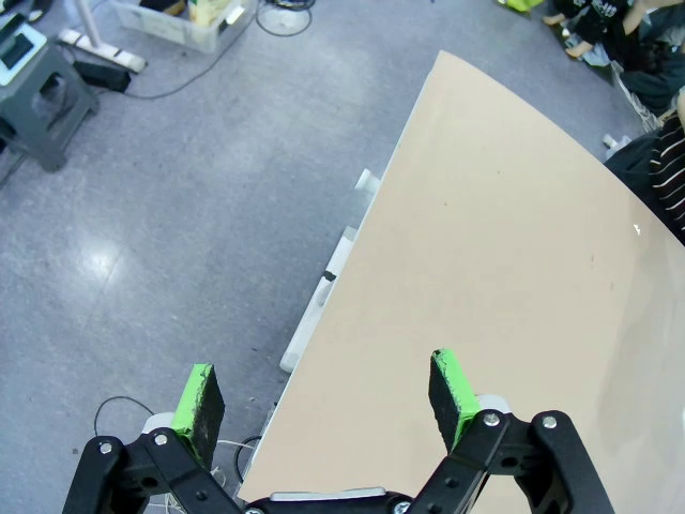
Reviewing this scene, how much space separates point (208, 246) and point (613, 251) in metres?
1.200

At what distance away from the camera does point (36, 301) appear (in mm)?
1158

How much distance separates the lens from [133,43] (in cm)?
139.7

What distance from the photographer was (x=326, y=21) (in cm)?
158.9

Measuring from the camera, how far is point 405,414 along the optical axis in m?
0.383

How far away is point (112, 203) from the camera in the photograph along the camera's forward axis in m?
1.278

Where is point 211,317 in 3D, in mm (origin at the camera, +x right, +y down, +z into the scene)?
(-419, 178, 1274)

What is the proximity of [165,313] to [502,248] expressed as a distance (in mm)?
1139

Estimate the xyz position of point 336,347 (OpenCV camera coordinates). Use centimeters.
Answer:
(0.2, 8.2, 38.4)

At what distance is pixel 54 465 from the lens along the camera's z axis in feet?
3.446

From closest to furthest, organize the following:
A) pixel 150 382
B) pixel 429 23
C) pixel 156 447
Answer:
pixel 156 447
pixel 150 382
pixel 429 23

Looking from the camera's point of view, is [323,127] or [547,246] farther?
[323,127]

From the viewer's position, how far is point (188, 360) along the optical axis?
1.233 meters

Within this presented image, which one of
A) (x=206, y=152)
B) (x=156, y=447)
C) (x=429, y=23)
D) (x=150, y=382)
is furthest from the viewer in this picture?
(x=429, y=23)

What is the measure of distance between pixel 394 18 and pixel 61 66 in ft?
5.038

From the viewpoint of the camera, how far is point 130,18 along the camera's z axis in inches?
52.03

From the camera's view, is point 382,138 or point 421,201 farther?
point 382,138

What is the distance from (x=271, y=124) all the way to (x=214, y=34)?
0.470 metres

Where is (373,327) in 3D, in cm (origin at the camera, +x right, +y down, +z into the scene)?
(4.0, 6.4, 39.5)

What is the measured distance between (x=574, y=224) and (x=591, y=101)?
213.5 centimetres

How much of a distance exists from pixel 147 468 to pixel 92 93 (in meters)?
1.680

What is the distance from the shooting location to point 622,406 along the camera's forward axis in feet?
1.468

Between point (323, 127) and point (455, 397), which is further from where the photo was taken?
point (323, 127)
